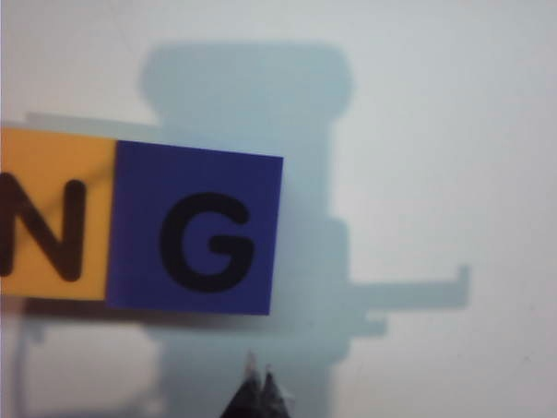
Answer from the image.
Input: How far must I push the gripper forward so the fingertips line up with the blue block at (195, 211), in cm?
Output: The blue block at (195, 211) is 5.7 cm ahead.
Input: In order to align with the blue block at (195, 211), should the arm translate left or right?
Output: left
